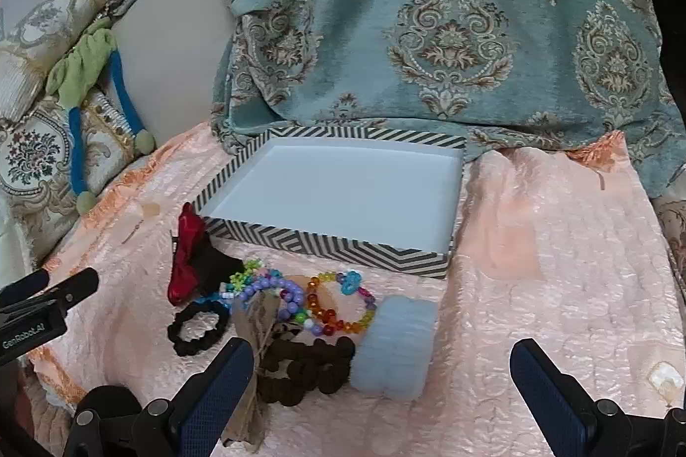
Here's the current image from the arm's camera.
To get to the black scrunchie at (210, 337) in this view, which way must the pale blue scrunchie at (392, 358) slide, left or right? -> Left.
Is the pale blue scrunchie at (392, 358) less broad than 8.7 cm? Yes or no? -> Yes.
